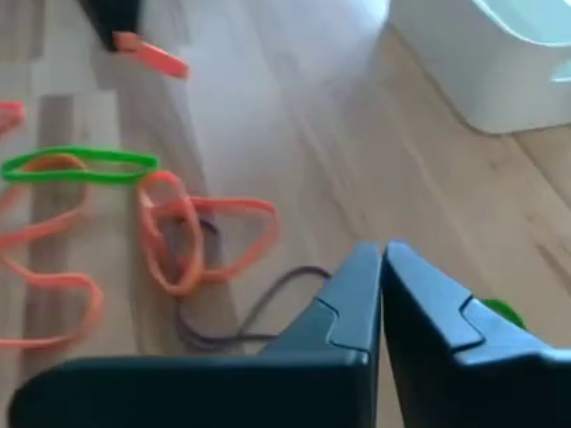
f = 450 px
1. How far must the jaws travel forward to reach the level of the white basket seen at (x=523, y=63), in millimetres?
About 193 millimetres.
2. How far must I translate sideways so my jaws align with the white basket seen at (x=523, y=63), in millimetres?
Right 102 millimetres.
